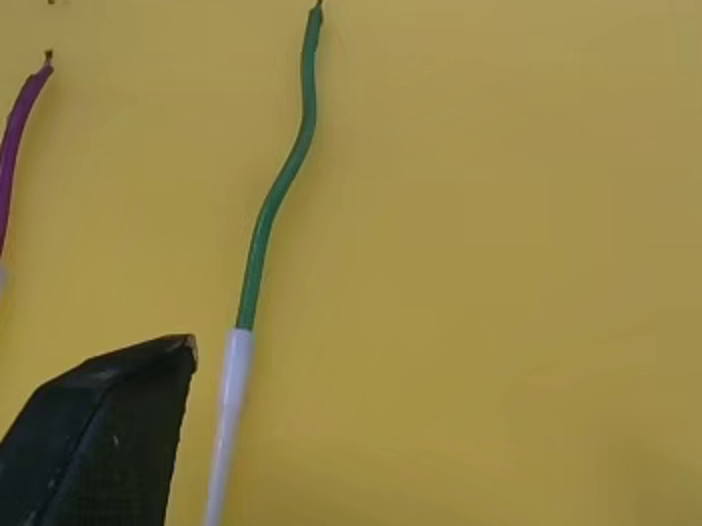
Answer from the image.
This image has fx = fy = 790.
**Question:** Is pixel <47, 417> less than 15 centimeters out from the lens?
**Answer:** Yes.

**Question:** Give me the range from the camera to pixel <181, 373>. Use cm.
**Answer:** Depth: 10.0 centimeters.

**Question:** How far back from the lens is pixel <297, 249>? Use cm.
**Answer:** About 15.9 centimeters.

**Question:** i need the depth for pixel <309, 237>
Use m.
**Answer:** Close to 0.161 meters.

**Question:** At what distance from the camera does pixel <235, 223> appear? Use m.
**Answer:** Approximately 0.160 meters.

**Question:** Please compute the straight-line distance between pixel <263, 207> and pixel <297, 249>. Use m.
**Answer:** roughly 0.011 meters

